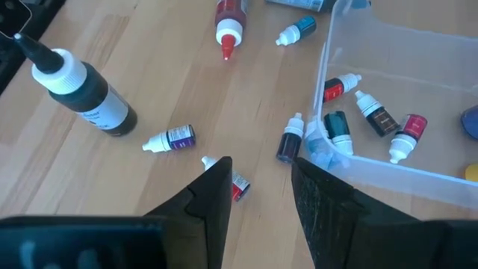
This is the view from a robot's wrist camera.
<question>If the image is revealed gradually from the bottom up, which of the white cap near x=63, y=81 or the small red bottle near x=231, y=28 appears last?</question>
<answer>The small red bottle</answer>
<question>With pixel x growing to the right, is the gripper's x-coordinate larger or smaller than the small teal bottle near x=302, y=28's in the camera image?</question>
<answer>Smaller</answer>
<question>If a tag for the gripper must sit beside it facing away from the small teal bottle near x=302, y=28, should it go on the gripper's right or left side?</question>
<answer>Left</answer>
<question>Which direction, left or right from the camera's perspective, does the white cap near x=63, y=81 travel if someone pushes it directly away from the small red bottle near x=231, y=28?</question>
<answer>Left</answer>
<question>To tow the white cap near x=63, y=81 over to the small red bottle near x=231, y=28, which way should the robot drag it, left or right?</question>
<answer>Right</answer>
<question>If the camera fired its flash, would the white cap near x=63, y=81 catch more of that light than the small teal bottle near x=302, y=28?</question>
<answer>Yes</answer>
